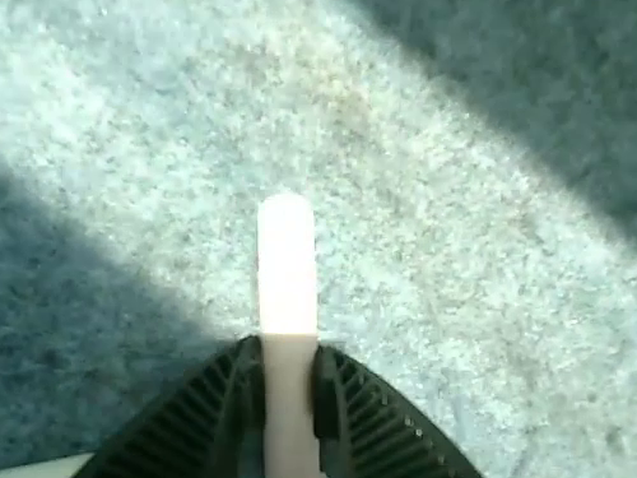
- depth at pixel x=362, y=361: 12.5 cm
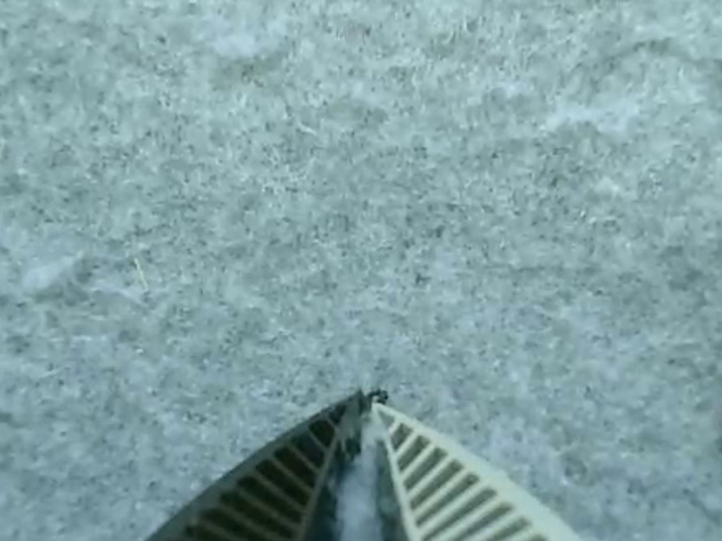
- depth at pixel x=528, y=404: 13.1 cm
